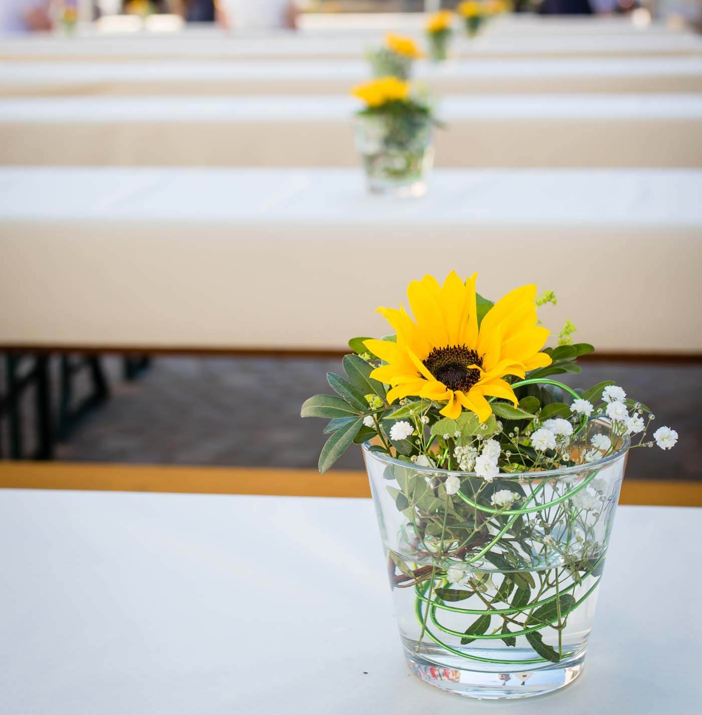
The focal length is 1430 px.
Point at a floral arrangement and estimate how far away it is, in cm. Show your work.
Position in the image: (487, 481)
Edge pixels: (450, 275), (524, 693)
Size in the image = √((524 - 450)² + (693 - 275)²) = 424 px
Physical size ≈ 20.5 cm
Depth = focal length · physical size / size in the image = 1430 · 20.5 / 424 = 69.1 cm
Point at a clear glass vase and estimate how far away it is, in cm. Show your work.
Position in the image: (496, 570)
Edge pixels: (483, 697), (505, 474)
Size in the image = √((505 - 483)² + (697 - 474)²) = 224 px
Physical size ≈ 10.9 cm
Depth = focal length · physical size / size in the image = 1430 · 10.9 / 224 = 69.6 cm
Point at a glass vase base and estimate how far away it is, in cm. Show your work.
Position in the image: (495, 681)
Edge pixels: (410, 671), (572, 681)
Size in the image = √((572 - 410)² + (681 - 671)²) = 162 px
Physical size ≈ 8.1 cm
Depth = focal length · physical size / size in the image = 1430 · 8.1 / 162 = 71.5 cm
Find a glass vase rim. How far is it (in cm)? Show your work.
Position in the image: (511, 476)
Edge pixels: (365, 452), (629, 448)
Size in the image = √((629 - 365)² + (452 - 448)²) = 264 px
Physical size ≈ 12.5 cm
Depth = focal length · physical size / size in the image = 1430 · 12.5 / 264 = 67.7 cm
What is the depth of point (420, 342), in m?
0.688
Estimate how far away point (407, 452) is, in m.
0.705
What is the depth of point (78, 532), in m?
0.890
